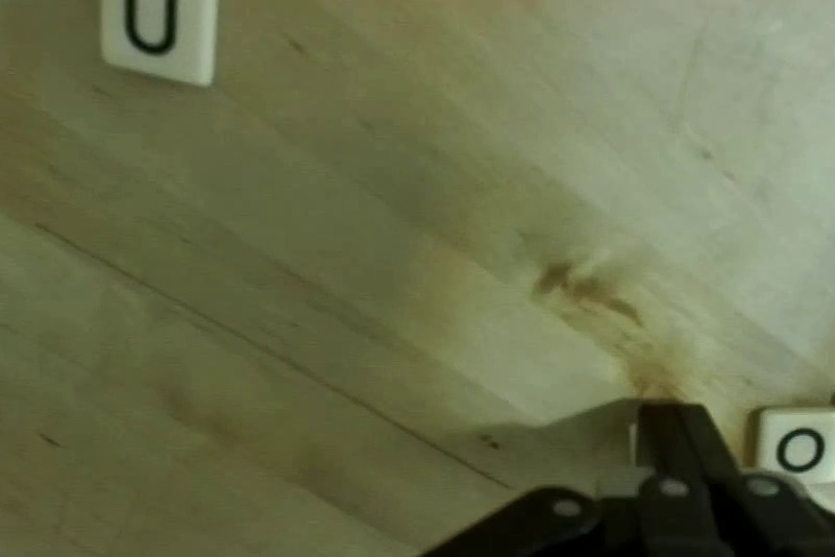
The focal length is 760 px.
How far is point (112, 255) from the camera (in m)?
0.158
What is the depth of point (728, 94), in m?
0.145
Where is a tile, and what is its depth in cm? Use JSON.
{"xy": [156, 32], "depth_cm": 13.6}
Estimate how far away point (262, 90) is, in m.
0.144
